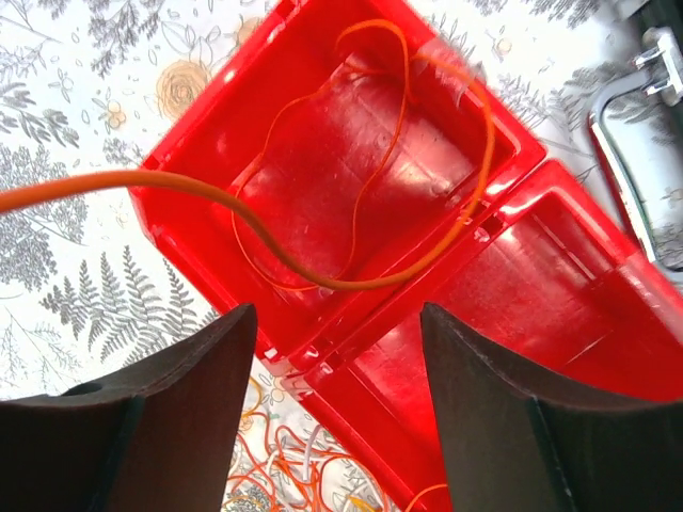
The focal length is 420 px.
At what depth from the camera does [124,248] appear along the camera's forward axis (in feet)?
0.943

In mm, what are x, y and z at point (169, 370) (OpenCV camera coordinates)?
(-36, 23, 86)

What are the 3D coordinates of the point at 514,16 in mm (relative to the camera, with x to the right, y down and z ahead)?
(93, -132, 224)

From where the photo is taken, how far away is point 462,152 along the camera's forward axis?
8.99 inches

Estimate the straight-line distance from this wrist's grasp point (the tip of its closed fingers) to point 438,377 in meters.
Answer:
0.041

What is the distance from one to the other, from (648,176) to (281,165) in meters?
0.206

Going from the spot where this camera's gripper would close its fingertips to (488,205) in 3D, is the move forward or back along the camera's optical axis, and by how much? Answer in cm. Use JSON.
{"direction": "forward", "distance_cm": 1.9}

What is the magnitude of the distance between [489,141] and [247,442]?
25.1 cm

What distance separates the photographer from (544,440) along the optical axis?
60 millimetres

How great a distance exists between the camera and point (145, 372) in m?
0.085

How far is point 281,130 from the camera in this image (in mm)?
248

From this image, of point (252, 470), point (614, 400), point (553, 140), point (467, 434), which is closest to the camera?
point (614, 400)

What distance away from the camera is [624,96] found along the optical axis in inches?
8.69

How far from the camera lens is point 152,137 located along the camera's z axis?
0.271m

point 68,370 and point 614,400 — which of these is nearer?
point 614,400

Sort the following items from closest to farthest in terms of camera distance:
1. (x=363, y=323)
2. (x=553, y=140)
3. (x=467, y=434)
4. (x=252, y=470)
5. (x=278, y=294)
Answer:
(x=467, y=434), (x=363, y=323), (x=553, y=140), (x=278, y=294), (x=252, y=470)

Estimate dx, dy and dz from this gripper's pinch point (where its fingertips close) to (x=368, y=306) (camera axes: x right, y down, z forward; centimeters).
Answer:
(1.3, 0.1, 3.6)

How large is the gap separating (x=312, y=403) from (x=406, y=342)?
69 millimetres

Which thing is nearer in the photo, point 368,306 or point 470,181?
point 368,306

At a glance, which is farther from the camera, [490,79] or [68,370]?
[68,370]

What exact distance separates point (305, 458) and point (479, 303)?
15.7 cm

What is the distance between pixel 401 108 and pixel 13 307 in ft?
1.036

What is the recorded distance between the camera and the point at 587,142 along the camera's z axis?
22.7 centimetres

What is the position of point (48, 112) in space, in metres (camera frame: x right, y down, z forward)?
(-0.199, -0.101, 0.282)

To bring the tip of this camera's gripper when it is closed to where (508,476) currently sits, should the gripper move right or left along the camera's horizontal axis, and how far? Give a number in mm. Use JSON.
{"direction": "right", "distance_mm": 31}

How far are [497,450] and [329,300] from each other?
0.190 m

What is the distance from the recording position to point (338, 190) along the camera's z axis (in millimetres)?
253
